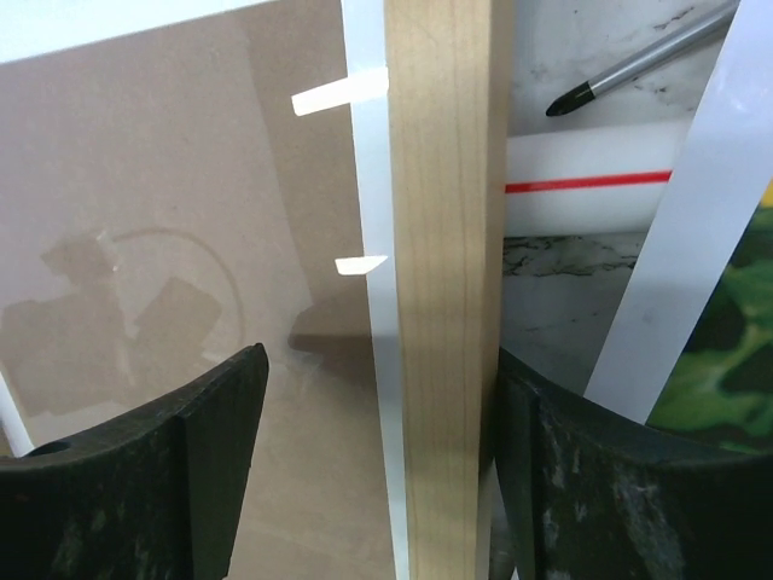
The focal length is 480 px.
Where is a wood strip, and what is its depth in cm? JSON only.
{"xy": [449, 47], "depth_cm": 8.6}
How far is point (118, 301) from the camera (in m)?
0.192
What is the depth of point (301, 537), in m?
0.191
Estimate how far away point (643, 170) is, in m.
0.096
